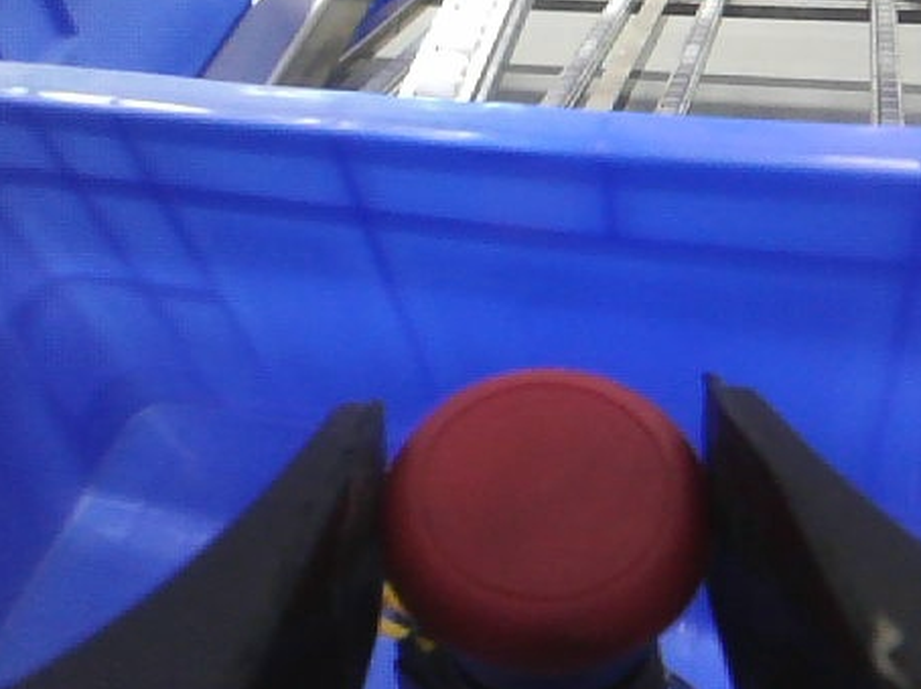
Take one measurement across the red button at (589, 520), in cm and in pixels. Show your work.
Real span ≈ 3.5 cm
Edges: (386, 520), (706, 520)
Span in the image = 706 − 386 = 320 px
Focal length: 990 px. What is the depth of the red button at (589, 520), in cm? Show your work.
Depth = focal length × real span / span in the image = 990 × 3.5 / 320 = 10.8 cm
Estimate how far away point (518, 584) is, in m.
0.100
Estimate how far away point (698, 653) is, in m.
0.290
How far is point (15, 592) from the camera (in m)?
0.327
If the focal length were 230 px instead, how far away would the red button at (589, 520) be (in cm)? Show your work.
Depth = focal length × real span / span in the image = 230 × 3.5 / 320 = 2.5 cm
